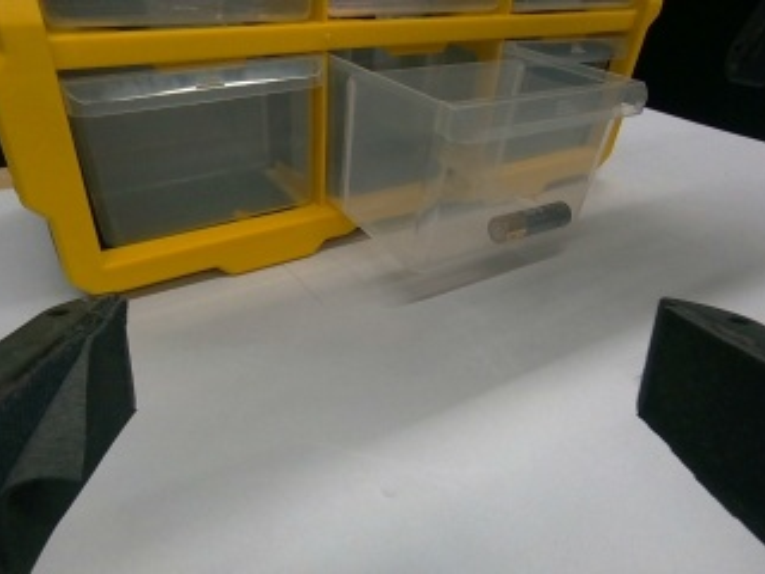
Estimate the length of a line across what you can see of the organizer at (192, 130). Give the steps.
True size ≈ 28.5 cm
Edge pixels: (3, 145), (610, 145)
Apparent size = 610 - 3 = 607 px
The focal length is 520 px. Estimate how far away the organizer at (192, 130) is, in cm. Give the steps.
Distance = focal length · true size / apparent size = 520 · 28.5 / 607 = 24.4 cm
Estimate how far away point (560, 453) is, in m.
0.193
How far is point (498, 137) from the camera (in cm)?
21.2
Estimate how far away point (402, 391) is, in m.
0.218
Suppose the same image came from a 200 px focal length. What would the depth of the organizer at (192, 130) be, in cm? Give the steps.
Distance = focal length · true size / apparent size = 200 · 28.5 / 607 = 9.4 cm
